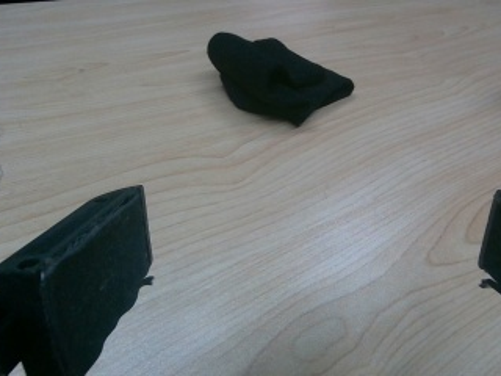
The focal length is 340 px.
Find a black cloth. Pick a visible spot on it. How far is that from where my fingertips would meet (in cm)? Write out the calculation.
Where the fingertips would meet: at (312, 210), depth ~ 11.4 cm
Black cloth: at (277, 85), depth ~ 23.1 cm
Forward = object depth - fingertip depth = 23.1 - 11.4 = 11.7 cm
Right of the fingertips ~ -1.3 cm
Down from the fingertips ~ -7.7 cm
Straight-line distance = sqrt(forward**2 + right**2 + down**2) = sqrt(11.7**2 + (-1.3)**2 + (-7.7)**2) = 14.1 cm
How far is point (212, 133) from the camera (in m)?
0.226
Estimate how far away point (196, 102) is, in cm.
25.4
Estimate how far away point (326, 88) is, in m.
0.253
